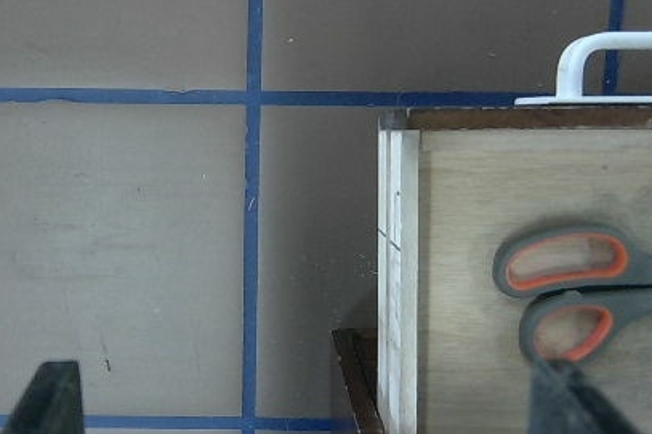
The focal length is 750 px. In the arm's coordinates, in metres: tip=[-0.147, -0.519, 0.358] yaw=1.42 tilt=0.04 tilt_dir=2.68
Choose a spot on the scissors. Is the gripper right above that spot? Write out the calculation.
Scissors: pixel (593, 282)
Going straight down, the gripper lands at: (273, 155)
Gap right in the picture ≈ 0.163 m
Gap up in the picture ≈ -0.053 m
Picture right, in the arm's axes = (cos(yaw), sin(yaw)) = (cos(1.42), sin(1.42)) = (0.150, 0.989)
Picture up, in the arm's axes = (-sin(yaw), cos(yaw)) = (-0.989, 0.150)
Move = gap right · picture right + gap up · picture up = 0.163 · (0.150, 0.989) + (-0.053) · (-0.989, 0.150) = (0.077, 0.153) m
Target = tip + move = (-0.147, -0.519) + (0.077, 0.153) = (-0.070, -0.366) m
Length of the move = √(0.077² + 0.153²) = 0.171 m
Lined up (within 0.02 m)? 0.171 ≥ 0.02, so no
